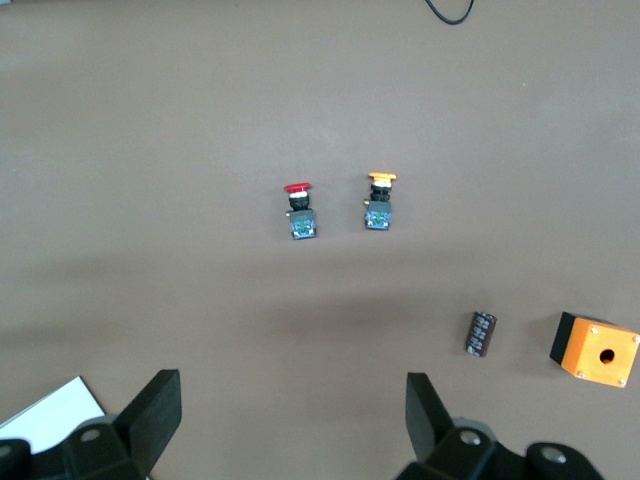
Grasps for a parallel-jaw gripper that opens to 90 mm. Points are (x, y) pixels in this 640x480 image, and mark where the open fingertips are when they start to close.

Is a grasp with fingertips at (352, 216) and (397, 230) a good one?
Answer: Yes

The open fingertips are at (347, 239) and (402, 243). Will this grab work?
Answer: No

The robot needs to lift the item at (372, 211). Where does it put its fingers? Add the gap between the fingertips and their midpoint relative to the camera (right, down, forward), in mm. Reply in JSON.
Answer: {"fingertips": [[357, 200], [395, 203]], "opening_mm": 55, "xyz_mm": [79, -58, 564]}

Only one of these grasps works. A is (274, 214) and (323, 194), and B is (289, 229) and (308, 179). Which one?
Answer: A

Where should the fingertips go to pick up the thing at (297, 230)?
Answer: [[281, 215], [320, 208]]

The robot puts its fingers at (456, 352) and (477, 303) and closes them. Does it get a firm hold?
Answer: No

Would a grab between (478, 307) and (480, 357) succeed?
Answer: Yes

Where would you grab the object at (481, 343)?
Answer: [[467, 358], [490, 305]]

